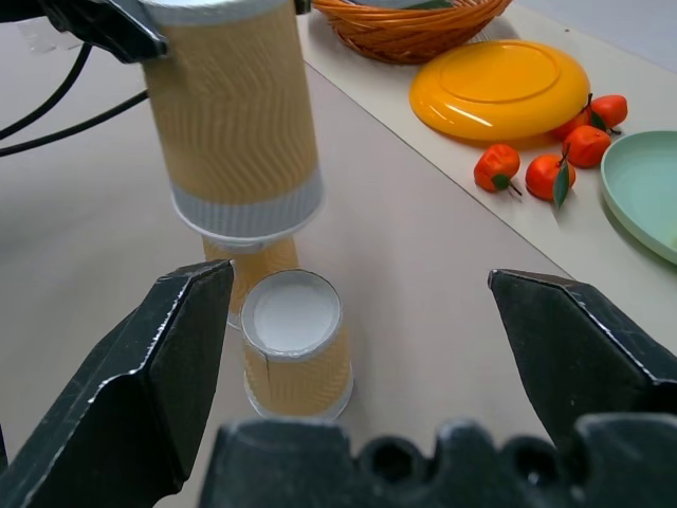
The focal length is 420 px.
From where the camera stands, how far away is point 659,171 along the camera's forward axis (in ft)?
1.320

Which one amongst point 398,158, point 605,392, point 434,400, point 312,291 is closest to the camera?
point 605,392

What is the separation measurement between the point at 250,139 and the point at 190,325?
9.9 centimetres

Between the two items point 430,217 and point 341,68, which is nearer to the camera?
point 430,217

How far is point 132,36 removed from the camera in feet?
0.395

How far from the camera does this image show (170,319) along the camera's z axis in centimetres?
6.5

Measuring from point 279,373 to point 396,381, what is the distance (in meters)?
0.097

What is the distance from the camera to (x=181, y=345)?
0.219 feet

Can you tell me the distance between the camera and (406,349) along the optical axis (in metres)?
0.290

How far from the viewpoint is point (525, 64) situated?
46.2cm

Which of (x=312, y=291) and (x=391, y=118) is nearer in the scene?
(x=312, y=291)

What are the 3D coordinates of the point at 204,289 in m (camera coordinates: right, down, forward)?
(-0.024, 0.007, 0.078)

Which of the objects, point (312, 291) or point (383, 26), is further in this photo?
point (383, 26)

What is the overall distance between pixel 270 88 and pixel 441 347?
0.214 metres

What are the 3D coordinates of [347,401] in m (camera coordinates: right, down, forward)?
(0.009, 0.094, 0.263)

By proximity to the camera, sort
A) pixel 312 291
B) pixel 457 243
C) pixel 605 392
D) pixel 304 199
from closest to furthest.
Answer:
pixel 605 392 → pixel 304 199 → pixel 312 291 → pixel 457 243

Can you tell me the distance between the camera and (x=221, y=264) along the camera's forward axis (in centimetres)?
9.4

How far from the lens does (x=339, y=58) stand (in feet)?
1.851

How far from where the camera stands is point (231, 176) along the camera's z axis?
162 millimetres

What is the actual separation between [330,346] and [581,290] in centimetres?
15.0

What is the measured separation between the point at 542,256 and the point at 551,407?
300 millimetres

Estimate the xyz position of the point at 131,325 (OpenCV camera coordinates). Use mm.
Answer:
(-31, 11, 64)
